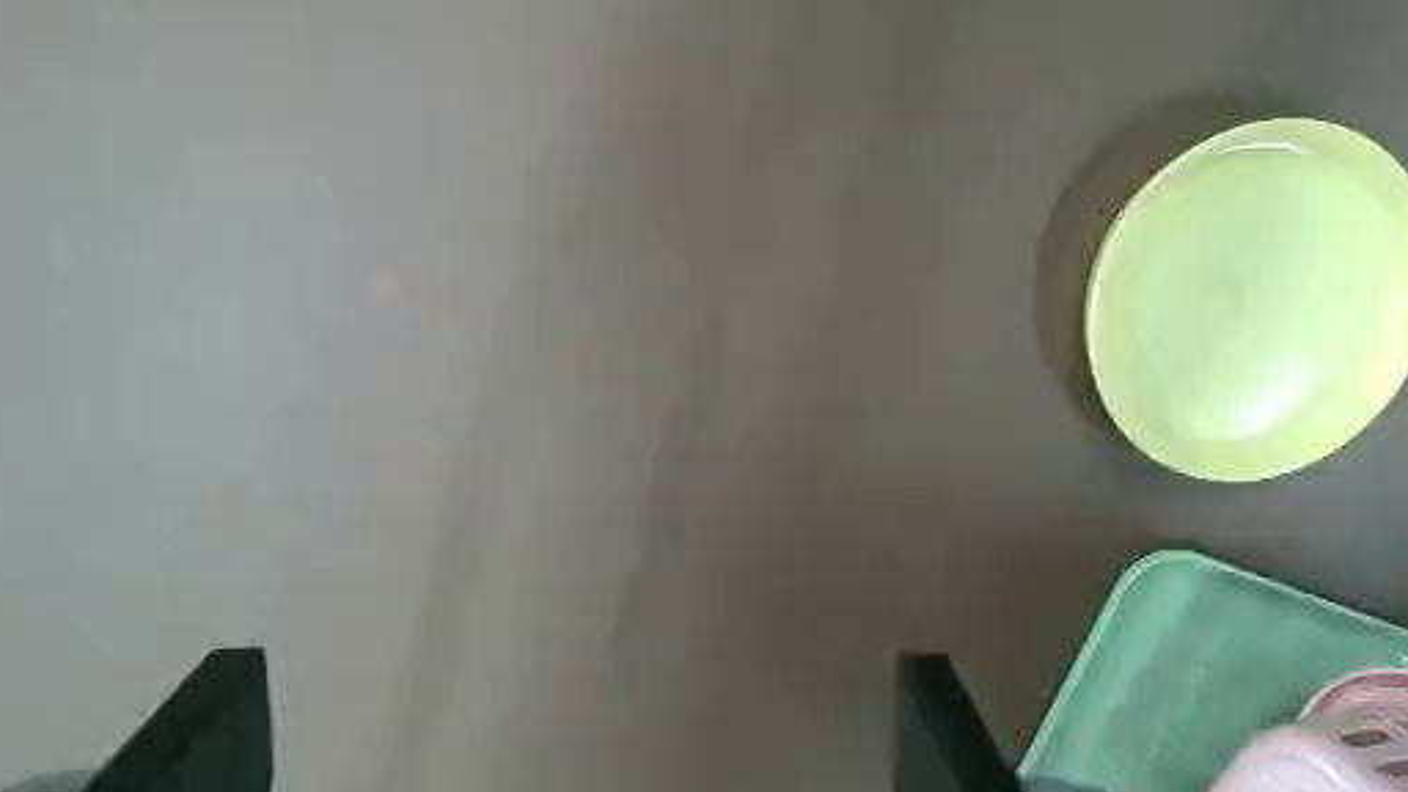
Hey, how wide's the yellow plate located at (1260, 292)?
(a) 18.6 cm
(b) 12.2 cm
(a)

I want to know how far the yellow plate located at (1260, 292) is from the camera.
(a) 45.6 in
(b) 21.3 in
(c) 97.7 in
(b)

